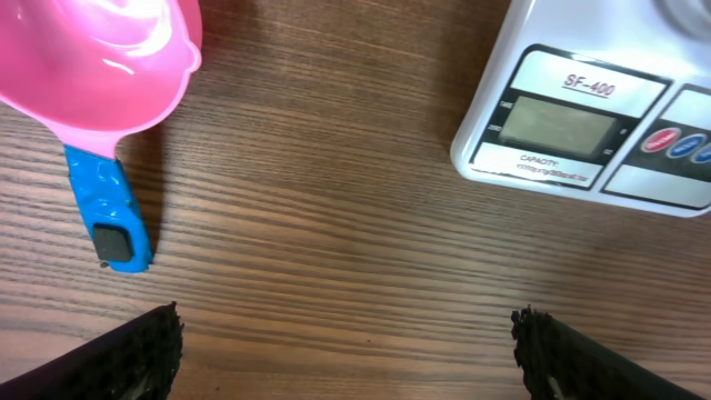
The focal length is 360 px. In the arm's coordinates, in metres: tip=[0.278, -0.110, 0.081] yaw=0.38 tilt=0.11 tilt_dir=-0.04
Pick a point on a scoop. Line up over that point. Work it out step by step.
Scoop: pixel (102, 54)
Spot straight below the gripper: (335, 177)
Gap right in the image ~ -0.088 m
Gap up in the image ~ 0.058 m
Image right, in the arm's axes = (cos(yaw), sin(yaw)) = (cos(0.38), sin(0.38)) = (0.929, 0.371)
Image up, in the arm's axes = (-sin(yaw), cos(yaw)) = (-0.371, 0.929)
Move = gap right * image right + gap up * image up = -0.088 * (0.929, 0.371) + 0.058 * (-0.371, 0.929) = (-0.103, 0.021) m
Target = tip + move = (0.278, -0.110) + (-0.103, 0.021) = (0.175, -0.089) m
Distance to move = sqrt((-0.103)**2 + 0.021**2) = 0.105 m
Lined up before the move (within 0.02 m)? 0.105 >= 0.02, so no
